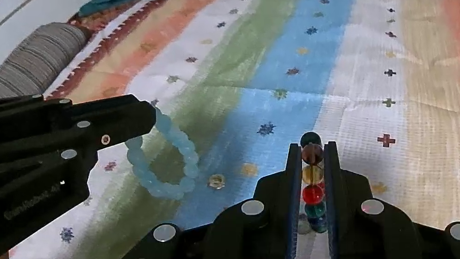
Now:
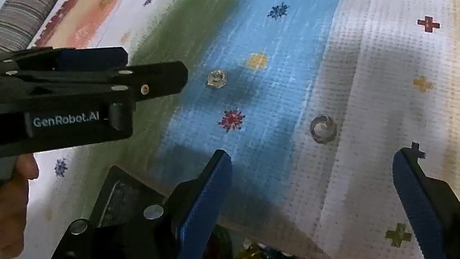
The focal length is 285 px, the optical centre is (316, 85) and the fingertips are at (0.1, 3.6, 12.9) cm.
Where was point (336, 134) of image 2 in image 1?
[313, 227]
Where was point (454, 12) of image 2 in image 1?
[408, 128]
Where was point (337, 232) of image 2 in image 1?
out of view
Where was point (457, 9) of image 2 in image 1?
[410, 125]
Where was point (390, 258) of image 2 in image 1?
out of view
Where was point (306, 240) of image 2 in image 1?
out of view
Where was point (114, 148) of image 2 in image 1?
[123, 228]
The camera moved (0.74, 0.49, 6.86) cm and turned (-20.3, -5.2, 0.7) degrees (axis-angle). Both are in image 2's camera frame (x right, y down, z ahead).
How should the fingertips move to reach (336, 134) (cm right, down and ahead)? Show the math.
In image 1: (313, 227)
Lens distortion: too large to triangulate
Depth by eye ≈ 20.2 cm
Right of the camera = (x - centre x) * depth / focal length = (336 - 316) * 20.2 / 285 = 1.4 cm
Down from the camera = (y - centre y) * depth / focal length = (134 - 85) * 20.2 / 285 = 3.5 cm
From the fingertips = (right, down, depth) - fingertips = (1.4, 3.5, 20.2) - (0.1, 3.6, 12.9) = (1.3, -0.1, 7.3) cm
Is that point where the fingertips would close? no
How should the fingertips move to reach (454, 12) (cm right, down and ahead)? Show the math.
In image 1: (408, 128)
Lens distortion: too large to triangulate
Depth by eye ≈ 23.4 cm
Right of the camera ≈ 12.7 cm
Down from the camera ≈ -6.7 cm
From the fingertips = (right, down, depth) - fingertips = (12.7, -6.7, 23.4) - (0.1, 3.6, 12.9) = (12.6, -10.3, 10.5) cm
Is that point where the fingertips would close? no
